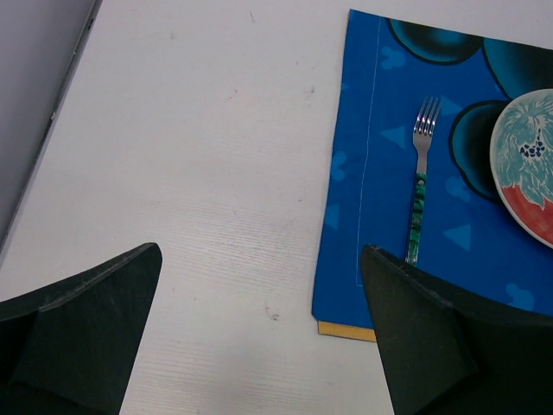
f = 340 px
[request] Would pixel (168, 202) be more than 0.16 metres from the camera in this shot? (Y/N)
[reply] Y
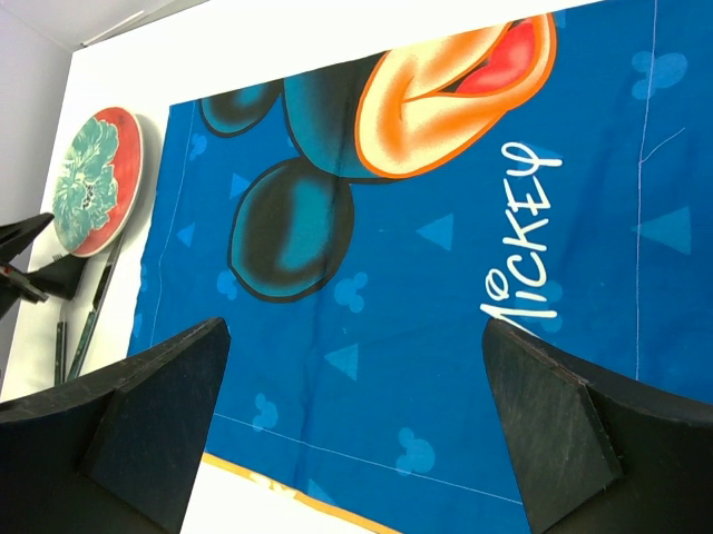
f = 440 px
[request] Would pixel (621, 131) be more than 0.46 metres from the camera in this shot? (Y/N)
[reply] N
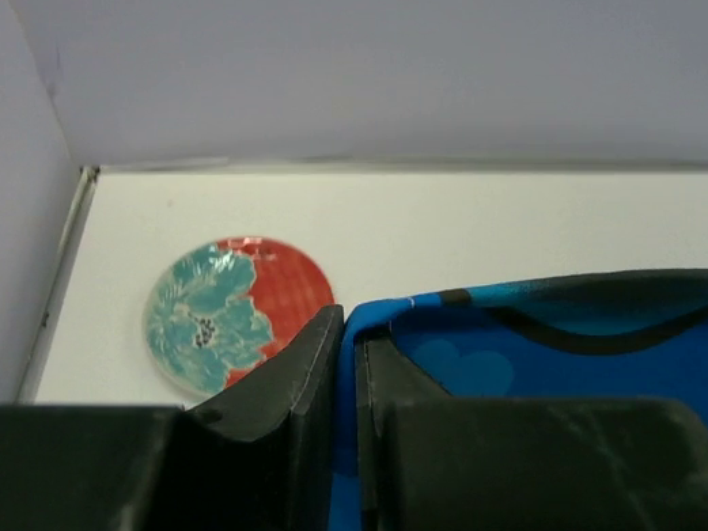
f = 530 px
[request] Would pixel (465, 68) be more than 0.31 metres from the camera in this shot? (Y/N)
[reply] Y
